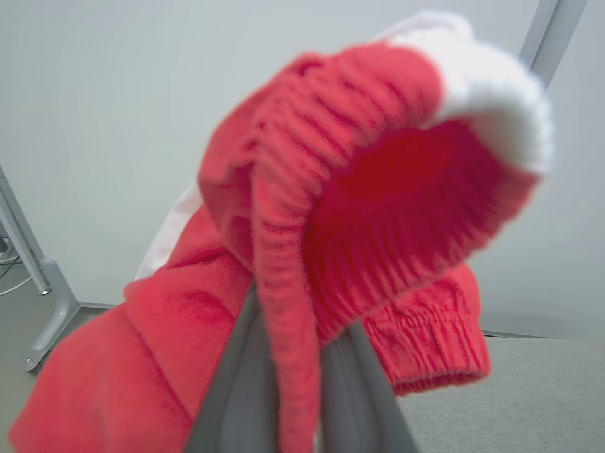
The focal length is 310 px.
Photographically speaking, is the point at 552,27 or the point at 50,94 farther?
the point at 50,94

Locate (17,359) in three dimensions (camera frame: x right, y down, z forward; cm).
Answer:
(-78.6, 36.8, 82.4)

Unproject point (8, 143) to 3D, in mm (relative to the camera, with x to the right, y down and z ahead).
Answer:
(-591, -166, 593)

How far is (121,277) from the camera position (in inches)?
31.24

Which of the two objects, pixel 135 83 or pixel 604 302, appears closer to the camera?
pixel 135 83

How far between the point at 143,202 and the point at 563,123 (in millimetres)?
822

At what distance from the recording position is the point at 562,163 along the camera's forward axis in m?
0.563

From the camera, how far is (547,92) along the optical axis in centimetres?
49.2

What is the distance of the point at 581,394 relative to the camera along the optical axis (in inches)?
17.68

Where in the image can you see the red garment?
(381, 208)

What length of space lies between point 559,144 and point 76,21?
0.851m

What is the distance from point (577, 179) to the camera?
0.580m

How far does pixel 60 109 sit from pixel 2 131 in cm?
15.2

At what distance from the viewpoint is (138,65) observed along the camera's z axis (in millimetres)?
500

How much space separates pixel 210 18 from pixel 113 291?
72.3 centimetres

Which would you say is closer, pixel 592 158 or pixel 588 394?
pixel 588 394

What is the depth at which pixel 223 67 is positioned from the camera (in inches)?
19.46

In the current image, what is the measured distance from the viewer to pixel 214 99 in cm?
52.4
